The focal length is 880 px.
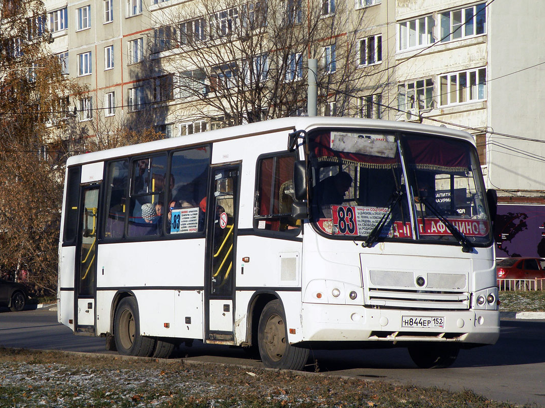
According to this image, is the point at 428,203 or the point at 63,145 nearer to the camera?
the point at 428,203

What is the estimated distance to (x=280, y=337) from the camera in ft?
34.2

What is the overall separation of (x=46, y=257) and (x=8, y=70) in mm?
12388

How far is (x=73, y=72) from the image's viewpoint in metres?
56.0

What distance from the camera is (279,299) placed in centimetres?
1032

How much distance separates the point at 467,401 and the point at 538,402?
979mm

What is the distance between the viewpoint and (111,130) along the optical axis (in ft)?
129

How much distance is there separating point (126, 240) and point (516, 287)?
2308 cm

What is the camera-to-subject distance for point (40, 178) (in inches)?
1296

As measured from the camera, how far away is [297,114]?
30.8 meters

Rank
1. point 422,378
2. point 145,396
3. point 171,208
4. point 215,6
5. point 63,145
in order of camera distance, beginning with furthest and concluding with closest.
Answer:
point 63,145 → point 215,6 → point 171,208 → point 422,378 → point 145,396

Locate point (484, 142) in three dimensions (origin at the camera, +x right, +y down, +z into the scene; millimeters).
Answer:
(8811, -2580, 36332)

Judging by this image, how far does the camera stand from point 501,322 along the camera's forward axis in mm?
22290

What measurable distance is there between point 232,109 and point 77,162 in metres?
15.5

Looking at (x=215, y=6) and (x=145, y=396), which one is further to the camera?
(x=215, y=6)

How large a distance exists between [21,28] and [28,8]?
1791mm

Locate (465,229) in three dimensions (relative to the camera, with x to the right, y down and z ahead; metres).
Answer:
(2.34, 0.31, 10.58)

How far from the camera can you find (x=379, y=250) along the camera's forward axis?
10017 mm

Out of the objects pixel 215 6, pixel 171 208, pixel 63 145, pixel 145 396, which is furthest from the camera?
pixel 63 145

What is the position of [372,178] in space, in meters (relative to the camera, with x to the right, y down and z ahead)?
(1.18, -0.30, 10.30)

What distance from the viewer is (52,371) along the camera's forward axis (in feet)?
32.7

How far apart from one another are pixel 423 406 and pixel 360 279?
2.73 m

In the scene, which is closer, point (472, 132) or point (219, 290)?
point (219, 290)
